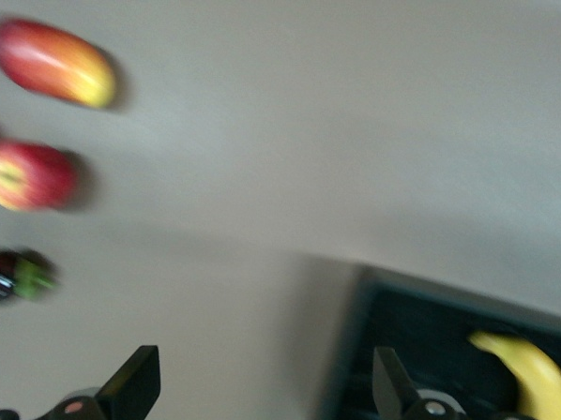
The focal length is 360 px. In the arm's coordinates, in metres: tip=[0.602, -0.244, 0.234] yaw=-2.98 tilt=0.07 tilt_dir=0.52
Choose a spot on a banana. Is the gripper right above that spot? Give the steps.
Banana: pixel (545, 400)
Spot straight below the gripper: (294, 261)
Gap right in the picture ≈ 0.258 m
Gap up in the picture ≈ -0.144 m
Picture right, in the arm's axes = (cos(yaw), sin(yaw)) = (cos(-2.98), sin(-2.98)) = (-0.987, -0.161)
Picture up, in the arm's axes = (-sin(yaw), cos(yaw)) = (0.161, -0.987)
Move = gap right × picture right + gap up × picture up = 0.258 × (-0.987, -0.161) + (-0.144) × (0.161, -0.987) = (-0.278, 0.101) m
Target = tip + move = (0.602, -0.244) + (-0.278, 0.101) = (0.324, -0.143) m
Length of the move = √((-0.278)² + 0.101²) = 0.296 m
Lined up (within 0.02 m)? 0.296 ≥ 0.02, so no
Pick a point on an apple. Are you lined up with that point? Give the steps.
Apple: pixel (30, 175)
Spot straight below the gripper: (294, 261)
Gap right in the picture ≈ -0.246 m
Gap up in the picture ≈ 0.098 m
Picture right, in the arm's axes = (cos(yaw), sin(yaw)) = (cos(-2.98), sin(-2.98)) = (-0.987, -0.161)
Picture up, in the arm's axes = (-sin(yaw), cos(yaw)) = (0.161, -0.987)
Move = gap right × picture right + gap up × picture up = -0.246 × (-0.987, -0.161) + 0.098 × (0.161, -0.987) = (0.259, -0.057) m
Target = tip + move = (0.602, -0.244) + (0.259, -0.057) = (0.861, -0.301) m
Length of the move = √(0.259² + (-0.057)²) = 0.265 m
Lined up (within 0.02 m)? 0.265 ≥ 0.02, so no
